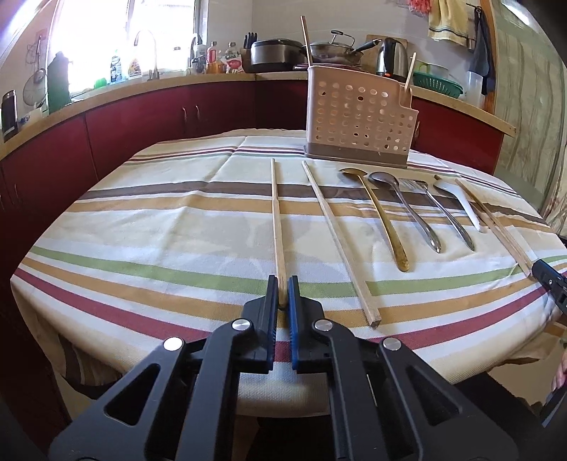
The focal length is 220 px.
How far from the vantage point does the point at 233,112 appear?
87.1 cm

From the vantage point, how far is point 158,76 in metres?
0.823

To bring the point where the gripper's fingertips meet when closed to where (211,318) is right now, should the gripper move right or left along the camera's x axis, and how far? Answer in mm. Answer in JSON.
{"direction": "left", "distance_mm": 41}

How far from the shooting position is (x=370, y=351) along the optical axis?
6.0 cm

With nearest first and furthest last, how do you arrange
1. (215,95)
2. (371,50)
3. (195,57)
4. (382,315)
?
(382,315), (215,95), (371,50), (195,57)

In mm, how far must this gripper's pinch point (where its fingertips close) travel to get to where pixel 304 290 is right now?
14

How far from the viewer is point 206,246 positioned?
16.0 cm

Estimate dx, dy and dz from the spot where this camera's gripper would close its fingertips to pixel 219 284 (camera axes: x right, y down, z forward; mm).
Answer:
(-41, 1, 3)

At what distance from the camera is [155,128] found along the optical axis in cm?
60.5

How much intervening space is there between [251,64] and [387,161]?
3.566 ft

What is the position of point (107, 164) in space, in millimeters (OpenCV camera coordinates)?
(-565, -209, 508)

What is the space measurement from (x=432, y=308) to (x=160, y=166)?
1.277 ft

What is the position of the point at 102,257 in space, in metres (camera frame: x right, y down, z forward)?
(-0.159, 0.025, 0.142)

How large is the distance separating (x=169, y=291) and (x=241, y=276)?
0.164 feet

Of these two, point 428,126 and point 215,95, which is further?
point 215,95

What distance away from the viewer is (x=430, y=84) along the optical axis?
26.08 inches

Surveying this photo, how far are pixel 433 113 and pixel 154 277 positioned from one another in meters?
0.851

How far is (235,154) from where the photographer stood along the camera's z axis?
1.091 feet

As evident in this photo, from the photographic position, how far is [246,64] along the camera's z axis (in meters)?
1.020

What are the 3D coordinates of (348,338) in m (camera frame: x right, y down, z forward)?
(0.021, 0.036, 0.062)

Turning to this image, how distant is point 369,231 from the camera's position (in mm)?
180

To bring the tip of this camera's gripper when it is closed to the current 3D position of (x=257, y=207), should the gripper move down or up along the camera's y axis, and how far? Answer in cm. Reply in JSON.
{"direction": "up", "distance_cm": 5.5}

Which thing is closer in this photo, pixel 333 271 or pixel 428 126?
pixel 333 271

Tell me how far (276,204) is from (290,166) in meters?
0.106

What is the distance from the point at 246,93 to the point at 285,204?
922mm

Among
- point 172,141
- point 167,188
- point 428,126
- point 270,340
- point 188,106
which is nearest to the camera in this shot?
point 270,340

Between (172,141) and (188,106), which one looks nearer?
(172,141)
